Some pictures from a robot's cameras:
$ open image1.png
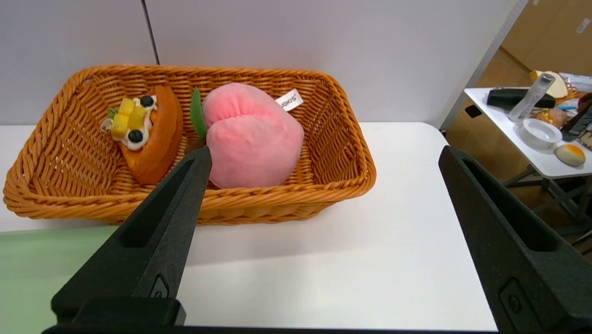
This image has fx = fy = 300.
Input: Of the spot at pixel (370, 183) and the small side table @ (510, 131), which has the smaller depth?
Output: spot at pixel (370, 183)
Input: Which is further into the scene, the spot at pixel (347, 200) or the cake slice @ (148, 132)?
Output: spot at pixel (347, 200)
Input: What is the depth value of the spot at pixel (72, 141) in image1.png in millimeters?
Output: 282
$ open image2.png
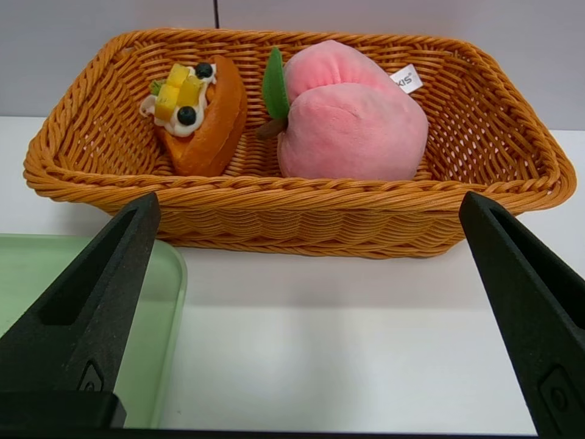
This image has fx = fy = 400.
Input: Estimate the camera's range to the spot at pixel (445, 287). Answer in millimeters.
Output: 271
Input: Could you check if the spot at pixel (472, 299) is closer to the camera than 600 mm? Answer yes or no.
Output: yes
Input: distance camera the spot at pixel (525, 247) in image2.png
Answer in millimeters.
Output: 103
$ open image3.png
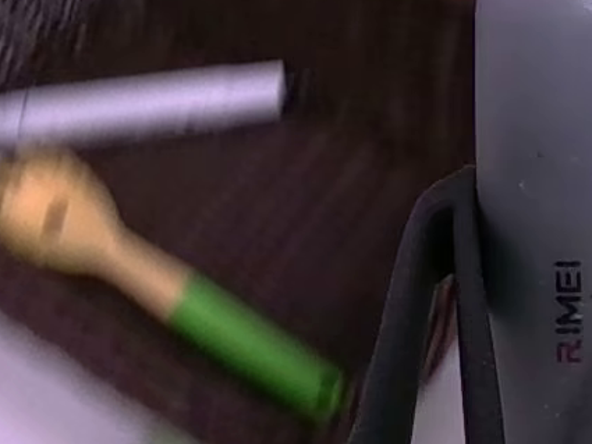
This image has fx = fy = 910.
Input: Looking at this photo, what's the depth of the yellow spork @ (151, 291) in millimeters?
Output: 384
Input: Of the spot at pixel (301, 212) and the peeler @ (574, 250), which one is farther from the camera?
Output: spot at pixel (301, 212)
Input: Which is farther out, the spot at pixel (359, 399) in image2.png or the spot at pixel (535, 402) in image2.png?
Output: spot at pixel (359, 399) in image2.png
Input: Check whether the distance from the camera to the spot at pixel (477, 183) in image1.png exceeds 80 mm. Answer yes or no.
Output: yes
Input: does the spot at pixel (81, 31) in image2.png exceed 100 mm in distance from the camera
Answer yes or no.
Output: yes
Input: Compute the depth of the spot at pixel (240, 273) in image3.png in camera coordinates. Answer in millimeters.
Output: 394
